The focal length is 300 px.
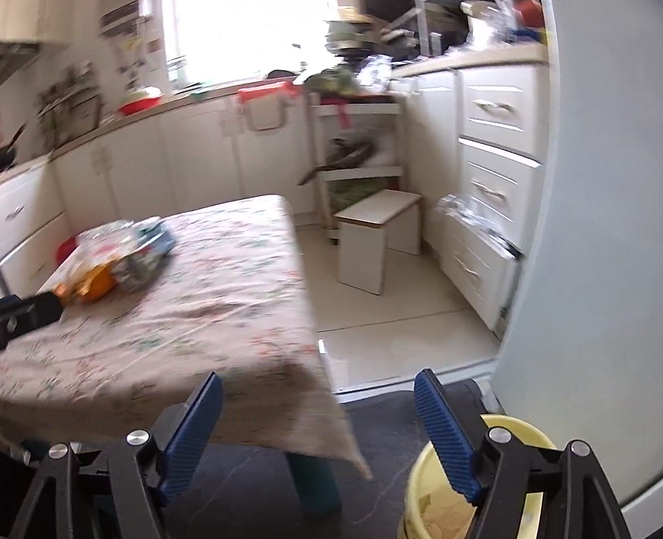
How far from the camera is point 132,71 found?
4.458 feet

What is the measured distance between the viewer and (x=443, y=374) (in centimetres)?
71.0

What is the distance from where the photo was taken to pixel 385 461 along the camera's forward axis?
512 millimetres

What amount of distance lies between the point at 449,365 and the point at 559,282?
0.453 metres

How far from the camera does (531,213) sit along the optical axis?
564 mm

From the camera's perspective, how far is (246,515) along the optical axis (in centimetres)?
41.6

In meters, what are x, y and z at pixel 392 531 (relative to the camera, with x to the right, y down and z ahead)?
(0.115, 0.456, 0.379)

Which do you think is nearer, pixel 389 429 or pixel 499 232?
pixel 389 429

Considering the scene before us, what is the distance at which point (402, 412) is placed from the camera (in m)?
0.611

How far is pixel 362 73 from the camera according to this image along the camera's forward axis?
1.092m

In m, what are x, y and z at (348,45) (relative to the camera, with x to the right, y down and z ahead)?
(0.106, -1.235, 1.332)

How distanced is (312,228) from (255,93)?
0.728 meters

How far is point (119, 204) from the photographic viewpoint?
1329 mm

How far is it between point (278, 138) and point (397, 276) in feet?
2.766

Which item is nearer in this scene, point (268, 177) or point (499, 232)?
point (499, 232)

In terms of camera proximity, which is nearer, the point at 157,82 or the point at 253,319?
the point at 253,319

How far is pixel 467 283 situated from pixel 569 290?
0.502 metres
